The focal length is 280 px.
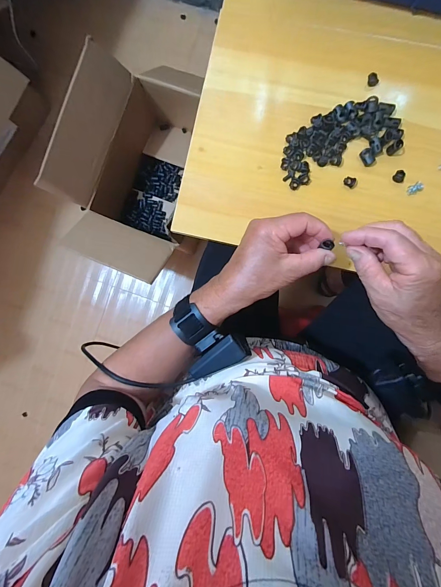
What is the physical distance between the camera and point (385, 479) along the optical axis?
0.202m

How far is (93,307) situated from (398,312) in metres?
0.869

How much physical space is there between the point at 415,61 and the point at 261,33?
19.9 centimetres

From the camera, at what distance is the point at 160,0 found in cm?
86.0

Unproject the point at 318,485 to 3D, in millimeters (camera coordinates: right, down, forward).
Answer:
(68, 134, 200)

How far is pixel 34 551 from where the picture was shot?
6.31 inches

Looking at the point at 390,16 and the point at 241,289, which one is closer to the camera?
the point at 241,289

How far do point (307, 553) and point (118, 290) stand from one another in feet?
2.743

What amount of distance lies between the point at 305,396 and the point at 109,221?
1.963 ft

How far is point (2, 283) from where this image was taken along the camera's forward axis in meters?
0.945

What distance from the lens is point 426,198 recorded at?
1.145ft

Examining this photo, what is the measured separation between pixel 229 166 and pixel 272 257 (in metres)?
0.169

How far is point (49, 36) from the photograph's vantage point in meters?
0.903

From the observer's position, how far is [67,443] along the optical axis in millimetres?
243

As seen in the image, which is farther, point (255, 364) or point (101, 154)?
point (101, 154)

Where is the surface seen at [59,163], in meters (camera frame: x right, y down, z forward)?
(-0.359, -0.289, 0.629)

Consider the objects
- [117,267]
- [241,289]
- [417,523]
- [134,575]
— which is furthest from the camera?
[117,267]

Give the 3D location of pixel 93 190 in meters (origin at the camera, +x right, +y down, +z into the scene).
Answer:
(-0.317, -0.259, 0.709)

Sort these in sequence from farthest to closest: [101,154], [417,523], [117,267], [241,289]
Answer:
[101,154]
[117,267]
[241,289]
[417,523]

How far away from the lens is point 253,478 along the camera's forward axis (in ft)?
0.645

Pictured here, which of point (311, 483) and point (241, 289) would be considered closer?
point (311, 483)

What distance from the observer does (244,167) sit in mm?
366

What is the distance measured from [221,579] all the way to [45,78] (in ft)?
4.345
